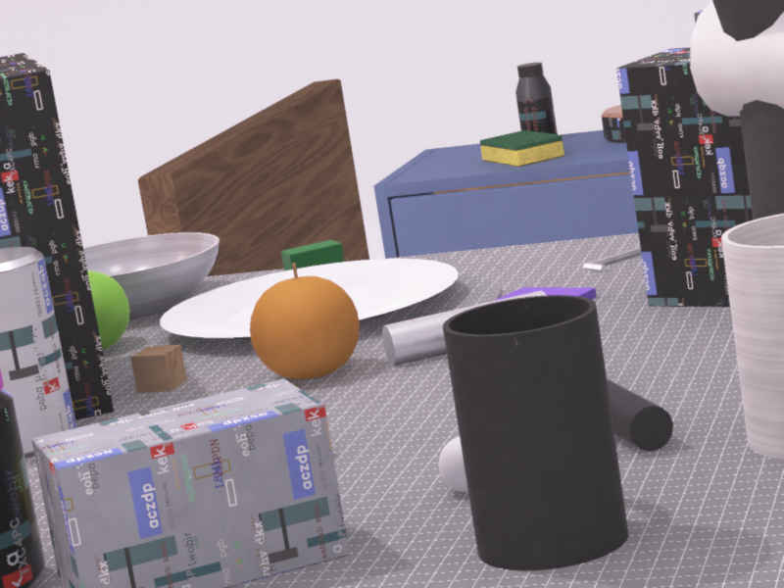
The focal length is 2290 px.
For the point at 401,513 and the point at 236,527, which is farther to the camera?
the point at 401,513

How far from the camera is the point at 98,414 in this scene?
1.48 m

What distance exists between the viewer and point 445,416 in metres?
1.35

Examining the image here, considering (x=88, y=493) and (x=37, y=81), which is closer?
(x=88, y=493)

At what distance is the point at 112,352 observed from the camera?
1663 mm

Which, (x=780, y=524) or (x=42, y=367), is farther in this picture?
(x=42, y=367)

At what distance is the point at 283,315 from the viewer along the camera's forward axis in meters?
1.46

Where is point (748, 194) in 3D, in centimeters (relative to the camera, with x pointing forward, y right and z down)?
(147.2, 22.9, -6.4)

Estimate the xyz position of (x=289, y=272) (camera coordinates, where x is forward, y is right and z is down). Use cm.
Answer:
(177.7, -8.0, -1.6)

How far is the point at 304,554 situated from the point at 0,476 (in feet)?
0.51

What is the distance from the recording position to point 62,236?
4.787 ft

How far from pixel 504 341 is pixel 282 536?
0.525 ft

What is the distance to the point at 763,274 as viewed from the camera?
114.8cm

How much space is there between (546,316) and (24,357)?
0.42m

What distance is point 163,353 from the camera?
1.52m

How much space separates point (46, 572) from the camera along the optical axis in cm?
117.7

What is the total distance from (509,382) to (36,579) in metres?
0.29
